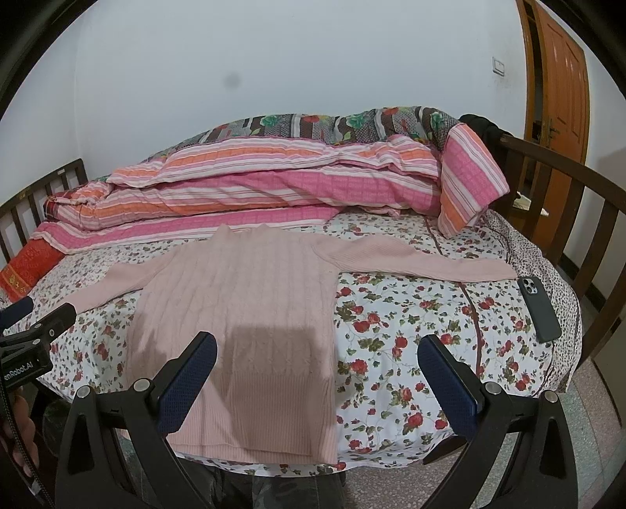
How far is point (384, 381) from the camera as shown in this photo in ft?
0.893

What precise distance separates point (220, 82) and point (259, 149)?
396 mm

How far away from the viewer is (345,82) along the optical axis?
64.6cm

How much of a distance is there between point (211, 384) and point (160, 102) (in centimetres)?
104.9

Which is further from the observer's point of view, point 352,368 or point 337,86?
point 337,86

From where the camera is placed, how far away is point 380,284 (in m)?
0.396

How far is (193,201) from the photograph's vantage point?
613 millimetres

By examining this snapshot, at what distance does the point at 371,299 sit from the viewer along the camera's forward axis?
0.370 meters

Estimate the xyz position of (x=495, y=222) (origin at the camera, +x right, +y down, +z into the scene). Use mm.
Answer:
(526, -130, 566)

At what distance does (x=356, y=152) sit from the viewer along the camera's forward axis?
63.1 centimetres

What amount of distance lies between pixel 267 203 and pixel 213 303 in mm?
367

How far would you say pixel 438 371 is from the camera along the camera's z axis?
83mm

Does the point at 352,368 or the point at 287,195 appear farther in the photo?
the point at 287,195

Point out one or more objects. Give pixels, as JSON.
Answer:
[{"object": "pink cable-knit sweater", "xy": [243, 313]}, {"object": "dark phone", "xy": [539, 309]}, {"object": "orange door", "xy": [560, 78]}]

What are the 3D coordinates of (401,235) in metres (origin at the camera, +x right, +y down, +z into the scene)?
(0.203, -0.074, 0.556)

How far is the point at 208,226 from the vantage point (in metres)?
0.610

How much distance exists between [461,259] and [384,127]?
45.7 centimetres

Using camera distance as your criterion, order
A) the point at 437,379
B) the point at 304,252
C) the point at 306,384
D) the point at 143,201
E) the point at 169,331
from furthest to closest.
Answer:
the point at 143,201 > the point at 304,252 > the point at 169,331 > the point at 306,384 > the point at 437,379
